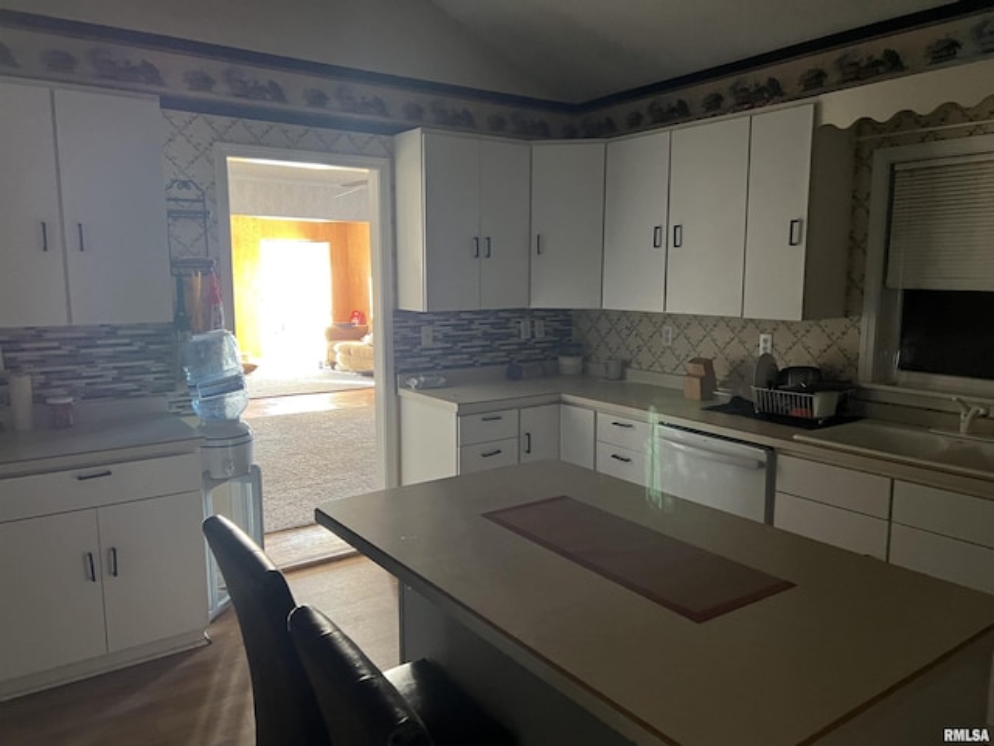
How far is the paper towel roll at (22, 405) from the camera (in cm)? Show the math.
Edge pixels: (21, 373), (21, 431)
Real size ~ 23.4 cm
Size in the image = 431 - 373 = 58 px
Focal length ~ 710 px
Distance from the camera = focal length * real size / size in the image = 710 * 23.4 / 58 = 286.4 cm
